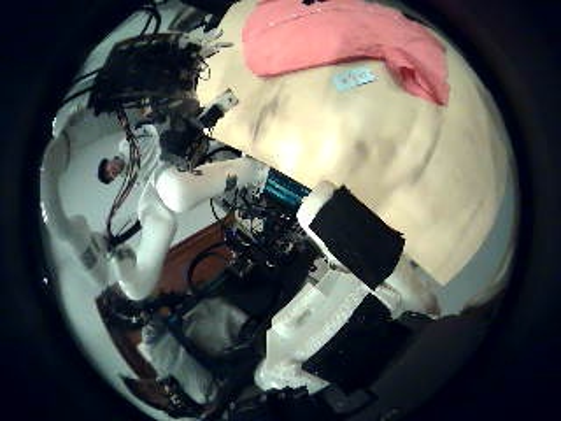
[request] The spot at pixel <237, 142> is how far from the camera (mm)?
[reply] 429
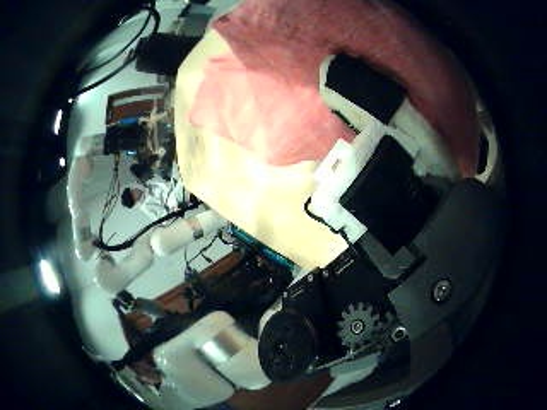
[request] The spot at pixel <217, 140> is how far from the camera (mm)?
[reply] 346
